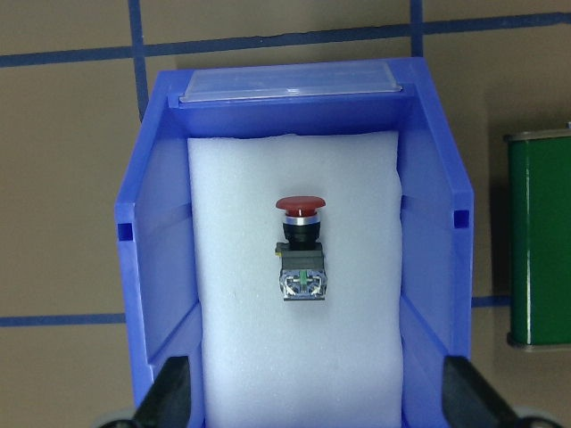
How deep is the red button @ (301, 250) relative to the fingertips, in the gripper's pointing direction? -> 15.7 centimetres along the approach axis.
